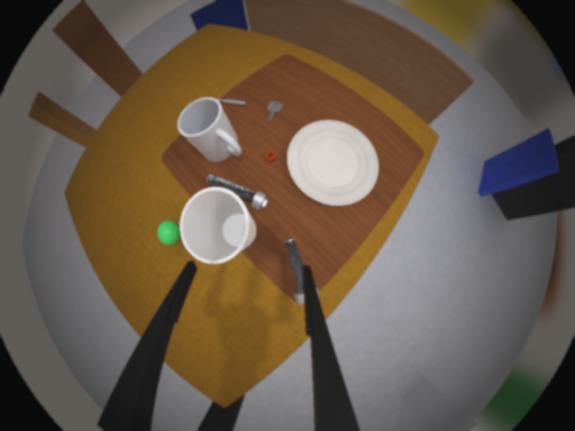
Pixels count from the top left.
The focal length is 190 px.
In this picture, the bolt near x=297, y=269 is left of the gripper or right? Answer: Right.
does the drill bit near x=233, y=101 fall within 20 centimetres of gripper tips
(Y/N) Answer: N.
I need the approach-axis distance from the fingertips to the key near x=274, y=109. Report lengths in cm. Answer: 31.5 centimetres.
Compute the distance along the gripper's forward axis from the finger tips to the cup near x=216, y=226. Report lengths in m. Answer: 0.149 metres.
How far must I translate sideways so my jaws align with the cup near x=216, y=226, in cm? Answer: 8.5 centimetres to the left.
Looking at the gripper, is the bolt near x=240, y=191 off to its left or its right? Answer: Left.
